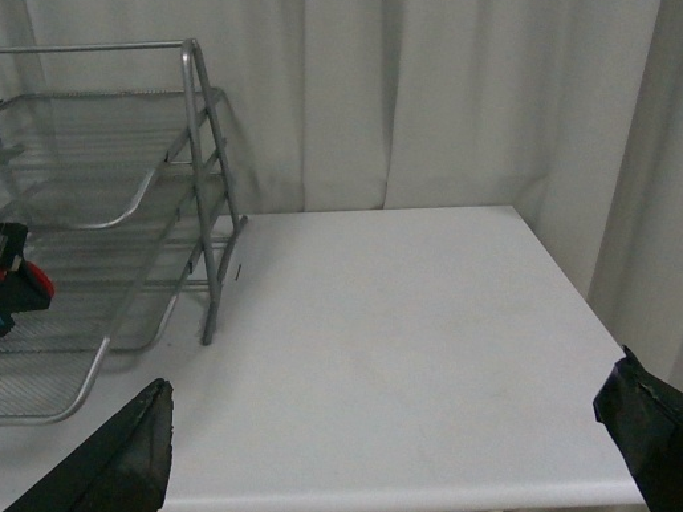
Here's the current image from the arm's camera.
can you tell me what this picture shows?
a silver mesh rack stands on the left of a mostly empty white table in front of pale curtains, with a black and red object on the rack and dark gripper fingers at the bottom corners.
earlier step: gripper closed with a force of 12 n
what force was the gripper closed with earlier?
12 n
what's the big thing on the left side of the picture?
a tiered metal mesh rack
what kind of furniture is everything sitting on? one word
table
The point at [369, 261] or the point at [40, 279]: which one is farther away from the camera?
It's the point at [369, 261].
